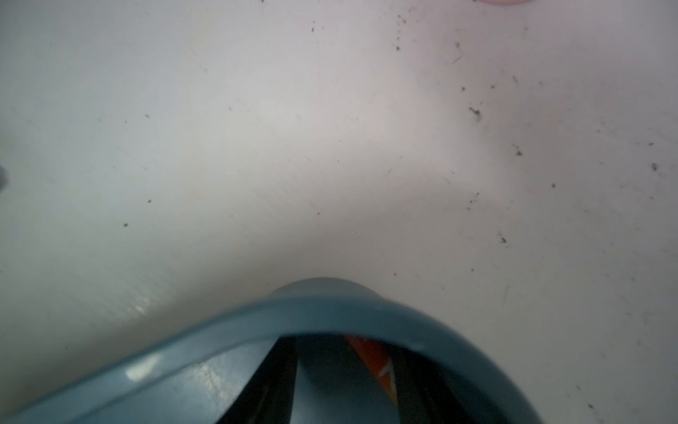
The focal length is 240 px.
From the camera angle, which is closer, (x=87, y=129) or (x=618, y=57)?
(x=87, y=129)

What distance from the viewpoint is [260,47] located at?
10.6 centimetres

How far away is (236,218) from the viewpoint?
103mm

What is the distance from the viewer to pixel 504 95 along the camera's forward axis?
0.115 m

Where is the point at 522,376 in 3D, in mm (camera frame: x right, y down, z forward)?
(86, 73, 112)

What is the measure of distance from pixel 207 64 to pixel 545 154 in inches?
6.38

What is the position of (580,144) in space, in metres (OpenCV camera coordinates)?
(0.119, -0.031, 0.117)

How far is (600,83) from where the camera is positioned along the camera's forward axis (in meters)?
0.119

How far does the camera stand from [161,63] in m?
0.102

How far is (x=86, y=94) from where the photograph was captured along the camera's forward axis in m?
0.099

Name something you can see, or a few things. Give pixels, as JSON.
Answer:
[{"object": "orange battery", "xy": [370, 361]}]

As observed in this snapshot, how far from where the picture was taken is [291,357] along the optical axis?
9.3 cm

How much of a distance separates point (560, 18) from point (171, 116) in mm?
190

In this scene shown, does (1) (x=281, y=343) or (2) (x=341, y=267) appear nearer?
(1) (x=281, y=343)

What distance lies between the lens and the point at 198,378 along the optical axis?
0.097m

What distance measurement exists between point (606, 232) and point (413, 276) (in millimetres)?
100

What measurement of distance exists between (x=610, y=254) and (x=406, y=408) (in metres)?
0.124

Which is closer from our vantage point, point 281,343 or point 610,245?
point 281,343
